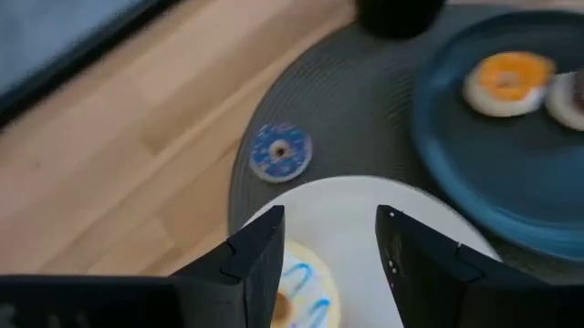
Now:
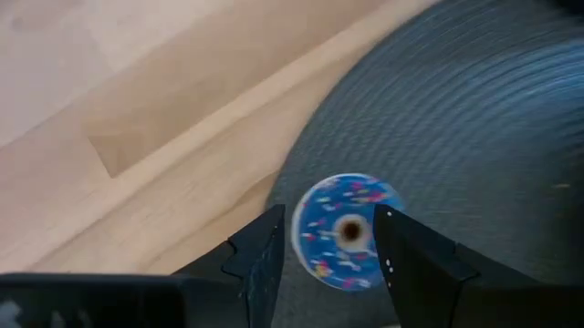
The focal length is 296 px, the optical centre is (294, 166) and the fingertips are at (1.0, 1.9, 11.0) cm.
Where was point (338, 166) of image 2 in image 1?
[273, 122]
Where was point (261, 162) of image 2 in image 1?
[233, 133]
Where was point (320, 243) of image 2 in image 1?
[262, 154]
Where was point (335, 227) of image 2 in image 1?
[271, 148]
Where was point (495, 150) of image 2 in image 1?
[355, 106]
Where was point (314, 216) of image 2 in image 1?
[257, 142]
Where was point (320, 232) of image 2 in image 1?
[261, 149]
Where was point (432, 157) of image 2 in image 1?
[325, 111]
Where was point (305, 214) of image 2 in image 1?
[253, 143]
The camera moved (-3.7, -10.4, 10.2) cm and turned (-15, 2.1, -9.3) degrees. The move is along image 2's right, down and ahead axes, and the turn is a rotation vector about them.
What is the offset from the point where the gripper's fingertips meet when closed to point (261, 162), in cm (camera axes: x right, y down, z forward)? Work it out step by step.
In image 1: (233, 133)
Lens distortion: small
With the camera's turn undone = (233, 133) rotated by (15, -2.1, 9.3) degrees = (230, 38)
Parallax in y = 38 − 162 = -124 px
Pixels from centre = 38 − 166 = -128 px
Depth = (focal length × move down − pixels from centre × move ahead) / parallax = (296 × (-10.4) − (-128) × 10.2) / (-124) = (-3078.4 − (-1305.6)) / (-124) = -1772.8 / (-124) = 14.3 cm
Right of the camera = (x − centre x) × depth / focal length = (261 − 294) × 14.3 / 296 = -1.6 cm
Down from the camera = (y − centre y) × depth / focal length = (162 − 166) × 14.3 / 296 = -0.2 cm
Offset = (right, down, depth) − fingertips = (-1.6, -0.2, 14.3) − (1.0, 1.9, 11.0) = (-2.6, -2.1, 3.3) cm
Would closing now pinch that exact spot? no
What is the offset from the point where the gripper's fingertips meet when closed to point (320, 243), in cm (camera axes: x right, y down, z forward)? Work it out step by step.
In image 1: (262, 154)
Lens distortion: small
With the camera's turn undone = (262, 154) rotated by (15, -2.1, 9.3) degrees = (258, 67)
Parallax in y = 67 − 243 = -176 px
Pixels from centre = 67 − 166 = -99 px
Depth = (focal length × move down − pixels from centre × move ahead) / parallax = (296 × (-10.4) − (-99) × 10.2) / (-176) = (-3078.4 − (-1009.8)) / (-176) = -2068.6 / (-176) = 11.8 cm
Right of the camera = (x − centre x) × depth / focal length = (320 − 294) × 11.8 / 296 = 1.0 cm
Down from the camera = (y − centre y) × depth / focal length = (243 − 166) × 11.8 / 296 = 3.1 cm
Offset = (right, down, depth) − fingertips = (1.0, 3.1, 11.8) − (1.0, 1.9, 11.0) = (0.0, 1.2, 0.8) cm
Would closing now pinch that exact spot? maybe
